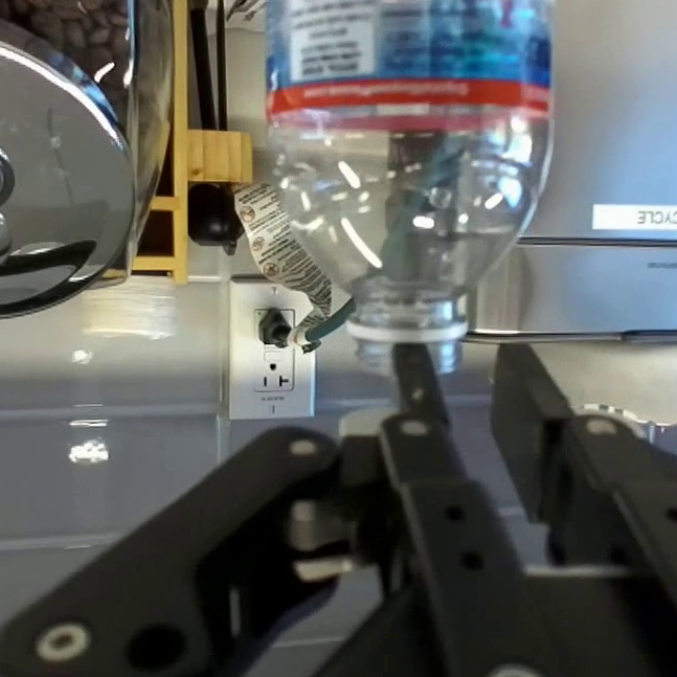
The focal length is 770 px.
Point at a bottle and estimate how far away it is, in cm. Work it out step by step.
Position in the image: (409, 144)
Edge pixels: (270, 141), (553, 141)
Apparent size = 553 − 270 = 283 px
Actual size ≈ 6.1 cm
Distance from the camera = focal length × actual size ÷ apparent size = 770 × 6.1 ÷ 283 = 16.6 cm
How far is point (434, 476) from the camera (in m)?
0.109
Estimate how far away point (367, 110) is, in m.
0.155
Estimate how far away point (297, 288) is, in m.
0.536
